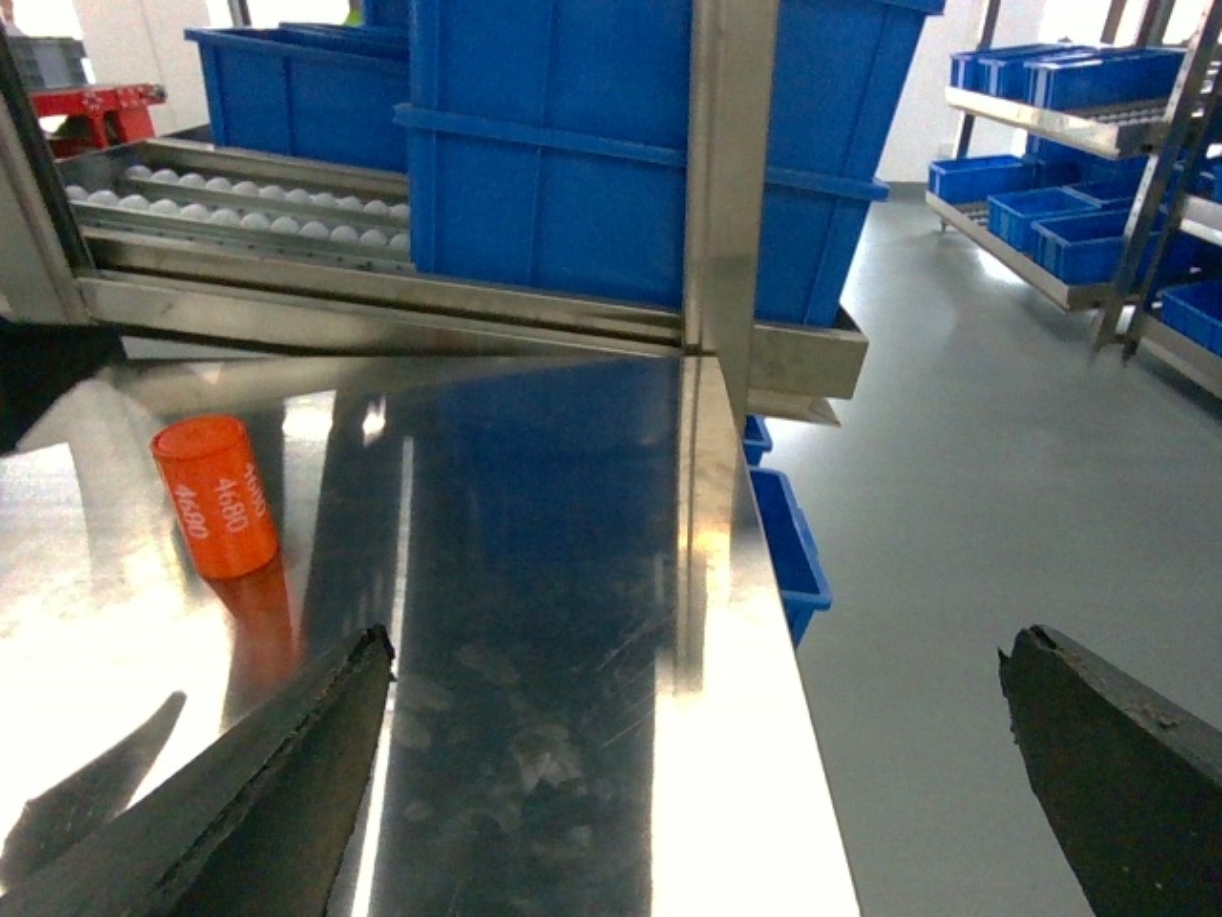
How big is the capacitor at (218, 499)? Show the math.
Physical size ≈ 9.5 cm
Opposite edges: (192, 418), (244, 576)
Size in the image = √((244 - 192)² + (576 - 418)²) = 166 px
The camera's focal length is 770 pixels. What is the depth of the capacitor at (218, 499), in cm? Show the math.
Depth = focal length × physical size / size in the image = 770 × 9.5 / 166 = 44.1 cm
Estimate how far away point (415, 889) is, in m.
0.286
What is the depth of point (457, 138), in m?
0.741
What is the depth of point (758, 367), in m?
0.813
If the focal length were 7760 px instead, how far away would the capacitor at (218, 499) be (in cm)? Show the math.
Depth = focal length × physical size / size in the image = 7760 × 9.5 / 166 = 444.1 cm
